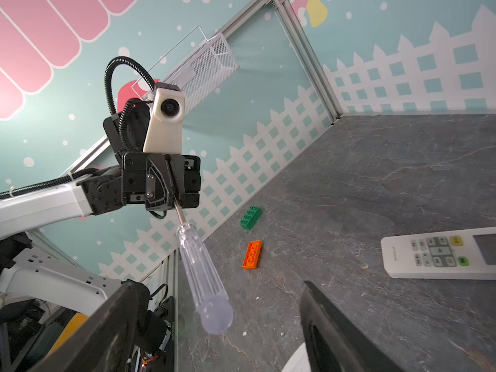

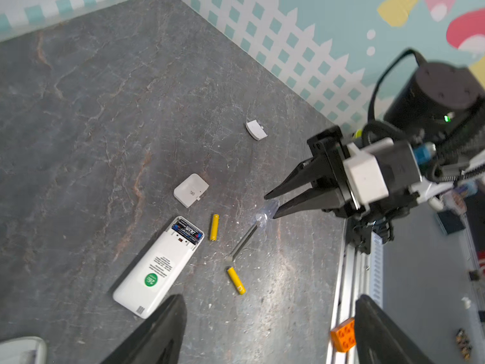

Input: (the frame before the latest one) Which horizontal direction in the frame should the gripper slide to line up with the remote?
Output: Right.
